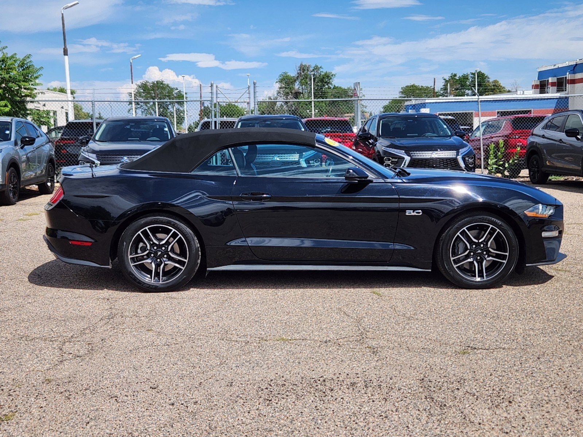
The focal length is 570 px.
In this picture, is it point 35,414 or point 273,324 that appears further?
point 273,324

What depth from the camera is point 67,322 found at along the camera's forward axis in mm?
4406

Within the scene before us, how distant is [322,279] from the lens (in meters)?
5.60

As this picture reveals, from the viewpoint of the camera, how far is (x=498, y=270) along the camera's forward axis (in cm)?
516

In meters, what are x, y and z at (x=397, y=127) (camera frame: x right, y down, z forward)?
(2.33, -2.00, 12.59)

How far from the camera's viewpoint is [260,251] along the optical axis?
5.12 m

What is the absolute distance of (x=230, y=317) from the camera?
446 centimetres

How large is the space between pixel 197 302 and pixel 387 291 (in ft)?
5.53

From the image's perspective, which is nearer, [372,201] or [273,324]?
[273,324]

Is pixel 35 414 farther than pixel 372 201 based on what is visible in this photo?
No

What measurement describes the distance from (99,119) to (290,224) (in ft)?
48.9

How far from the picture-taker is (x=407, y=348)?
377 cm

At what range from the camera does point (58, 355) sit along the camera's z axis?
12.3ft

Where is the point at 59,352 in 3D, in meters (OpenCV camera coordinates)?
(-1.53, 0.89, 3.79)

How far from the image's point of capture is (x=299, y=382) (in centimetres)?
329

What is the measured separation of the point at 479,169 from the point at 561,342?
1389 cm

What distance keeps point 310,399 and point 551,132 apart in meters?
12.5

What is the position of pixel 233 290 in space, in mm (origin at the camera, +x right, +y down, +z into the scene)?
(-527, 659, 5250)

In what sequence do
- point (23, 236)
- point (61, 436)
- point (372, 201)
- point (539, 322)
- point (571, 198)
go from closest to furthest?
point (61, 436) < point (539, 322) < point (372, 201) < point (23, 236) < point (571, 198)

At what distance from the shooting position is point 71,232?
5.21m

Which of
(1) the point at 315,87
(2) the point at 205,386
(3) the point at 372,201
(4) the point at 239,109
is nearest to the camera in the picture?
(2) the point at 205,386

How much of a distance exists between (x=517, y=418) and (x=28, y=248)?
6247mm

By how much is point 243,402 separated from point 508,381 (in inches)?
59.4
